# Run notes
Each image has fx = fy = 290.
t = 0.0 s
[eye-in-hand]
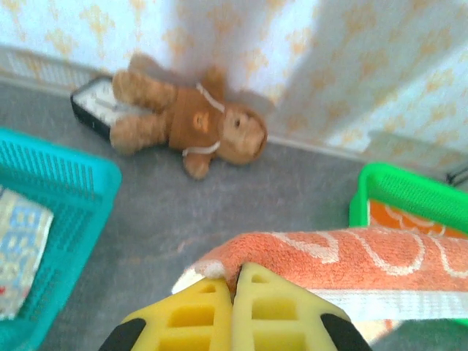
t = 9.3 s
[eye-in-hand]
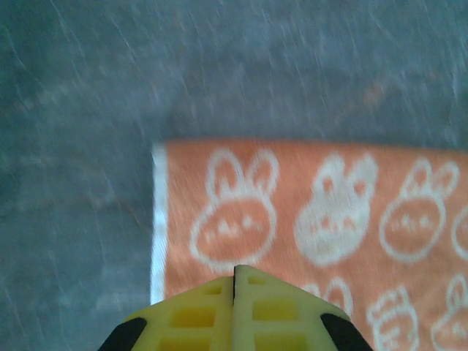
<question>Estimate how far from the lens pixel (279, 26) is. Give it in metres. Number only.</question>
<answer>0.15</answer>
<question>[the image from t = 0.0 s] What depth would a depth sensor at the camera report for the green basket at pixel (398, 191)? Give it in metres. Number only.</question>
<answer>0.60</answer>
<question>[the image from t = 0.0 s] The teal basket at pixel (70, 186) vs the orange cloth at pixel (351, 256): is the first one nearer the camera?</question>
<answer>No</answer>
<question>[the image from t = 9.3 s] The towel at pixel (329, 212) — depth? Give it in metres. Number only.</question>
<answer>0.17</answer>
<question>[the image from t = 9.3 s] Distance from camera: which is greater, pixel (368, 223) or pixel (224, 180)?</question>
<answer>pixel (368, 223)</answer>
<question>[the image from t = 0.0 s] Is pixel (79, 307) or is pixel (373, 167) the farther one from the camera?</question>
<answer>pixel (373, 167)</answer>
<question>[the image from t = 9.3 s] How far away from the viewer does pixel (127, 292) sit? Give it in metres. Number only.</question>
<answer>0.15</answer>
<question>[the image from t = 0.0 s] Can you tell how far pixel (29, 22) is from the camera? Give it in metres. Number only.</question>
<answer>0.51</answer>
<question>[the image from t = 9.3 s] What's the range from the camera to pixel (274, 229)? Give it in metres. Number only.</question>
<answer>0.16</answer>
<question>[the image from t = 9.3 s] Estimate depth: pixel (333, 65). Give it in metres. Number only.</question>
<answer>0.16</answer>
